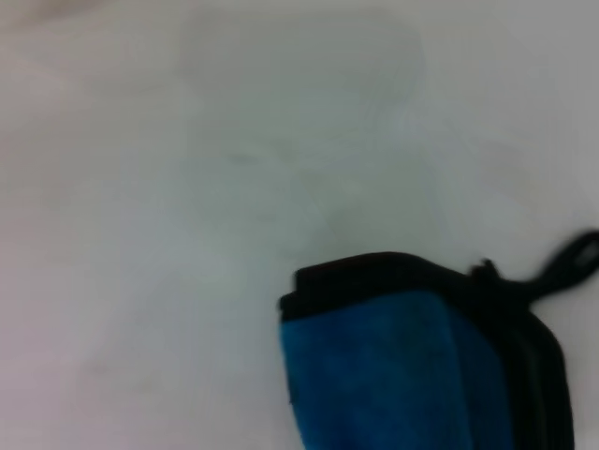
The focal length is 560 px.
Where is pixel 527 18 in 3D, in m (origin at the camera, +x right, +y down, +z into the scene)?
(0.091, -0.086, 0.236)

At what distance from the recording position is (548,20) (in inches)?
9.28

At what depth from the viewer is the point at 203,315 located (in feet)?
0.659

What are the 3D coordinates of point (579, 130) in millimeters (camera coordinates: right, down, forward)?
(105, -37, 219)

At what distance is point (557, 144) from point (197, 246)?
14.1 centimetres

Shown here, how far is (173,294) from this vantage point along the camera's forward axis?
0.204 meters

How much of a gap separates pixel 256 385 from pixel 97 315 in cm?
6.2

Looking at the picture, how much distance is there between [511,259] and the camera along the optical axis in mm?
204

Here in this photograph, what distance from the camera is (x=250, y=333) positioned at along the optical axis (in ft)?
0.651

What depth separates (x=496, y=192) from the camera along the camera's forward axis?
212 millimetres

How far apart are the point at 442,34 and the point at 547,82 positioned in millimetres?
46

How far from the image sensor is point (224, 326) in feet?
0.654

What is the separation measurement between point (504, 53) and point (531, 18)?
0.021 meters

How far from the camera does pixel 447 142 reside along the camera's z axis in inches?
8.61

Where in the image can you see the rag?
(401, 375)
